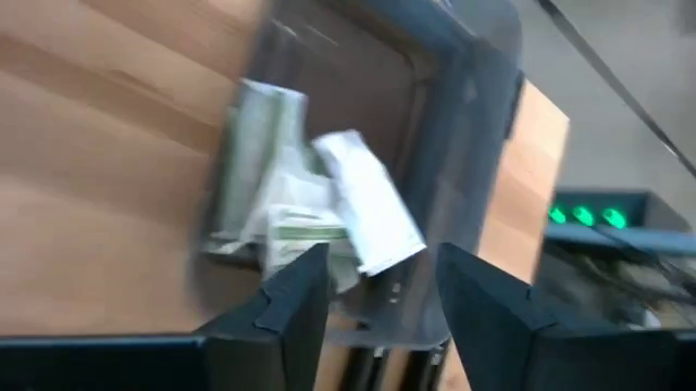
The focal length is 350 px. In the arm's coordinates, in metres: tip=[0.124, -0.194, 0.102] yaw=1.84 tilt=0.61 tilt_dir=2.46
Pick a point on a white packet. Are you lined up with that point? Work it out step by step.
White packet: pixel (373, 213)
Spot straight below the gripper: (291, 228)
Gap right in the image: about 0.047 m
Gap up in the image: about 0.007 m
Image right, in the arm's axes = (cos(yaw), sin(yaw)) = (cos(1.84), sin(1.84)) = (-0.266, 0.964)
Image up, in the arm's axes = (-sin(yaw), cos(yaw)) = (-0.964, -0.266)
Move = gap right * image right + gap up * image up = 0.047 * (-0.266, 0.964) + 0.007 * (-0.964, -0.266) = (-0.019, 0.043) m
New position = tip + move = (0.124, -0.194) + (-0.019, 0.043) = (0.105, -0.151) m
Distance to move = sqrt((-0.019)^2 + 0.043^2) = 0.047 m
Lined up (within 0.02 m)? 0.047 >= 0.02, so no
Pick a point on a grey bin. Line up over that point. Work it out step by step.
Grey bin: pixel (402, 65)
Spot straight below the gripper: (291, 228)
Gap right in the image: about 0.092 m
Gap up in the image: about 0.109 m
Image right, in the arm's axes = (cos(yaw), sin(yaw)) = (cos(1.84), sin(1.84)) = (-0.266, 0.964)
Image up, in the arm's axes = (-sin(yaw), cos(yaw)) = (-0.964, -0.266)
Move = gap right * image right + gap up * image up = 0.092 * (-0.266, 0.964) + 0.109 * (-0.964, -0.266) = (-0.130, 0.060) m
New position = tip + move = (0.124, -0.194) + (-0.130, 0.060) = (-0.006, -0.134) m
Distance to move = sqrt((-0.130)^2 + 0.060^2) = 0.143 m
Already lined up (within 0.02 m)? 0.143 >= 0.02, so no
